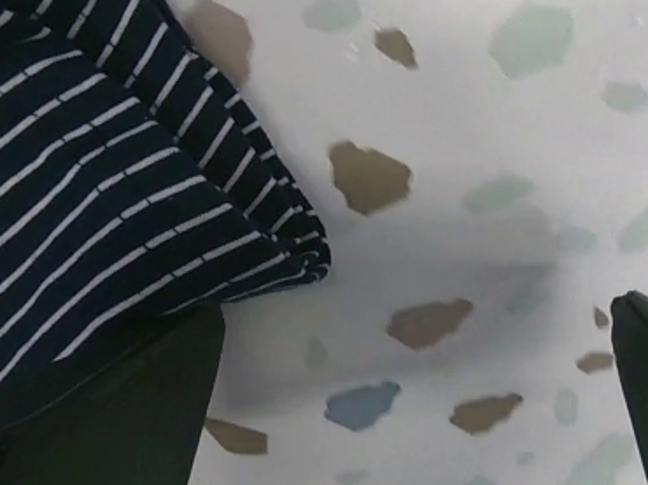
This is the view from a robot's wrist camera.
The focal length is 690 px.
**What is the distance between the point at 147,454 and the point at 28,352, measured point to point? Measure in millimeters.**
Estimated: 33 millimeters.

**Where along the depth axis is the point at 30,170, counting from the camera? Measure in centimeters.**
13.2 centimeters or so.

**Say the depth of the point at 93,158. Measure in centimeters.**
Looks like 13.1 centimeters.

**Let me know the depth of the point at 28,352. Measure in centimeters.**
It's roughly 13.4 centimeters from the lens.

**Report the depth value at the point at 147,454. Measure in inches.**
Maybe 4.6 inches.

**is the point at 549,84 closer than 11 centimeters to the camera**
no

